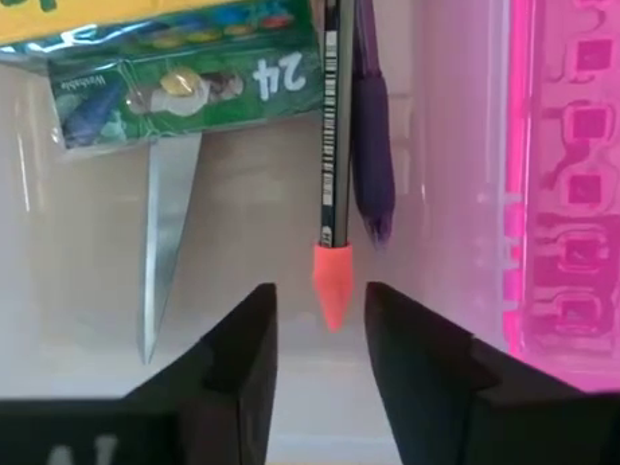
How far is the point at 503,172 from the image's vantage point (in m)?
0.117

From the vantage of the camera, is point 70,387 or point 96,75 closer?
point 96,75

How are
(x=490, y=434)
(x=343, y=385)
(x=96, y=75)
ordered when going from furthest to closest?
(x=343, y=385), (x=96, y=75), (x=490, y=434)

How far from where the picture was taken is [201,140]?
120 millimetres

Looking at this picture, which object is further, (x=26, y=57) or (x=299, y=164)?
(x=299, y=164)

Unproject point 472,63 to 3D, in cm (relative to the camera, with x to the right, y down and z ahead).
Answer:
(4.2, -4.4, 11.3)

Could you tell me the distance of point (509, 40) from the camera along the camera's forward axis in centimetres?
11.3

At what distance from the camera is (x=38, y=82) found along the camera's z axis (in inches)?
4.79

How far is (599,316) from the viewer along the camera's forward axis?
0.122 meters

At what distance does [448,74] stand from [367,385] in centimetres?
9.0

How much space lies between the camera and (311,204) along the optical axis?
0.398 feet

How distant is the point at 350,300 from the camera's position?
0.408 feet

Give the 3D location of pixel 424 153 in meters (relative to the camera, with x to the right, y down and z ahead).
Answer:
(0.030, -0.021, 0.117)

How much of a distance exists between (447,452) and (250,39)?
0.093m

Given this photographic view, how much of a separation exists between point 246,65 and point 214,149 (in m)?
0.026

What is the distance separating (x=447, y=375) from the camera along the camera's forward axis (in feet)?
0.223

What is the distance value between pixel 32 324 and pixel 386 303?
112 millimetres

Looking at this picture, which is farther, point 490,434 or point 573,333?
point 573,333

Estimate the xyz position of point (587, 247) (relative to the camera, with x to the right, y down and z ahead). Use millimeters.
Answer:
(74, 4, 119)

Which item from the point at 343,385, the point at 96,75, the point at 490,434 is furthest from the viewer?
the point at 343,385

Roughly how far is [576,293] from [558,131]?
4.4 cm

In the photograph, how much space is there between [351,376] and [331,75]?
8.5 cm

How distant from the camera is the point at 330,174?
4.16 inches
